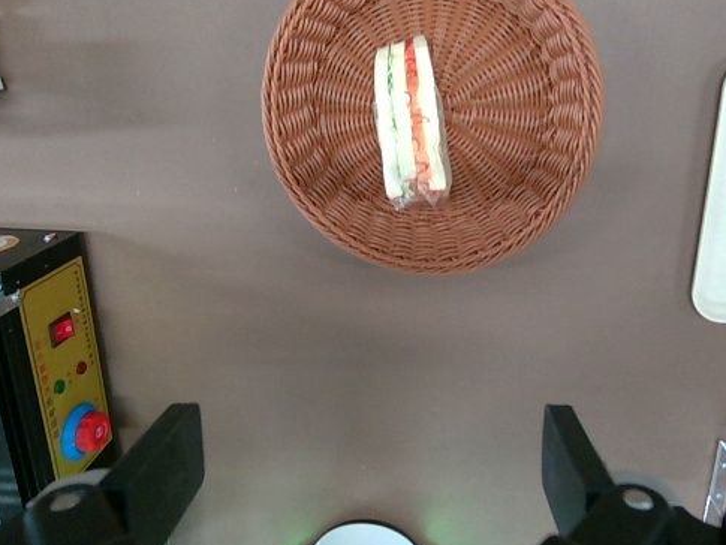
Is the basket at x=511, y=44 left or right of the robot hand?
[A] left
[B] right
B
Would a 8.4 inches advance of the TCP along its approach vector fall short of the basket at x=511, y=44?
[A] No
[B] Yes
B
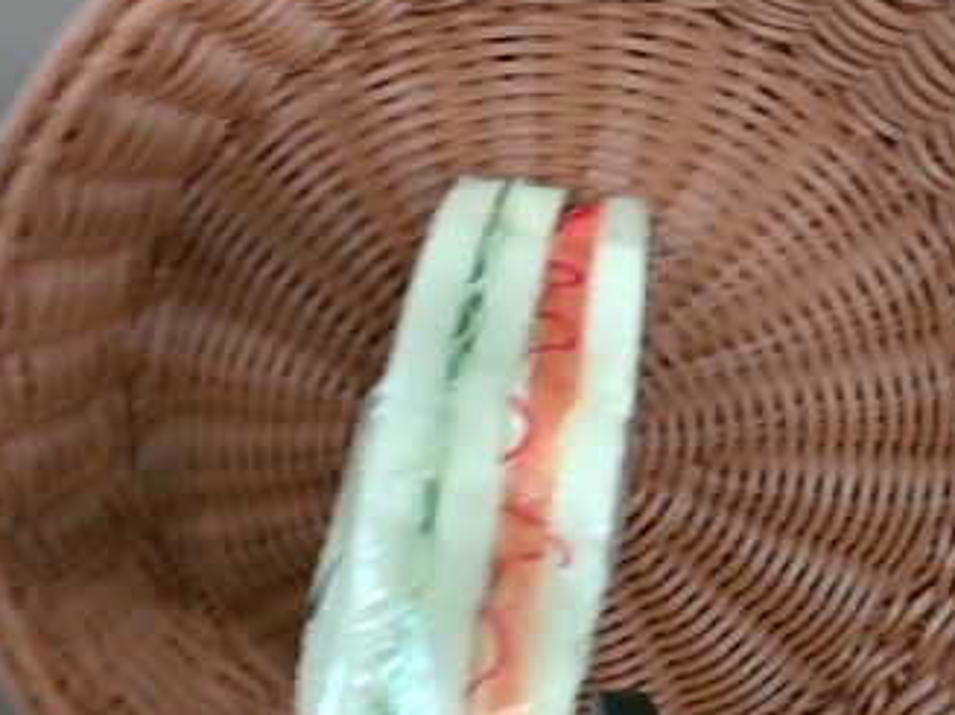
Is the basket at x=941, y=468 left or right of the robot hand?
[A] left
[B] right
B
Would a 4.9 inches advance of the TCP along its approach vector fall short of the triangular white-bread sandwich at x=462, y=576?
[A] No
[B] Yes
A
